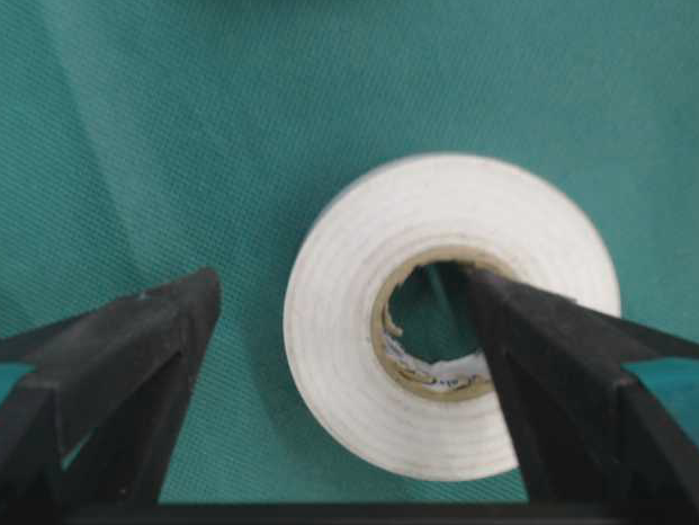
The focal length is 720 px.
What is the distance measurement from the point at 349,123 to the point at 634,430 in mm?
108

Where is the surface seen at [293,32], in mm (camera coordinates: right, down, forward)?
(-13, -55, 171)

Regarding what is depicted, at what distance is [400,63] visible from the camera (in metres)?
0.17

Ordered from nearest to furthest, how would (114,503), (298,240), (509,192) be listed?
(114,503) → (509,192) → (298,240)

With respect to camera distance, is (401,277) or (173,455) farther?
(173,455)

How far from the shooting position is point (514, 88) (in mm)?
174

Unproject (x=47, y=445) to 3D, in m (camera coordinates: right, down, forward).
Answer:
(-0.039, 0.023, 0.091)

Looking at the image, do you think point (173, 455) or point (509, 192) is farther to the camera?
point (173, 455)

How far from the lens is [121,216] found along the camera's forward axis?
0.18m

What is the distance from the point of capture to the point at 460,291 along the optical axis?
0.591ft

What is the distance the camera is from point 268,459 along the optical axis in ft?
0.62

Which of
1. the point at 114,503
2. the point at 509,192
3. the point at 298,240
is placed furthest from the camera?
the point at 298,240

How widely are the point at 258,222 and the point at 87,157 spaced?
0.04 metres

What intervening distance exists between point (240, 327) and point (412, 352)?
4.4 centimetres

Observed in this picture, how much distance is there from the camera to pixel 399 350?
175 mm

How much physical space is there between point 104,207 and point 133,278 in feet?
0.06

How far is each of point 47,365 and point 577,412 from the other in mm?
77

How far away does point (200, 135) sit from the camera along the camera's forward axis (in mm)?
175

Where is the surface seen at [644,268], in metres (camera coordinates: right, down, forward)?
(0.074, 0.002, 0.182)

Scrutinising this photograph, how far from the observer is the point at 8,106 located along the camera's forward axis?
6.80 inches

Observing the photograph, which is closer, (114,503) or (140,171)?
(114,503)

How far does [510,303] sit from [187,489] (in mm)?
106

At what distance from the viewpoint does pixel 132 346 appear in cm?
11.6
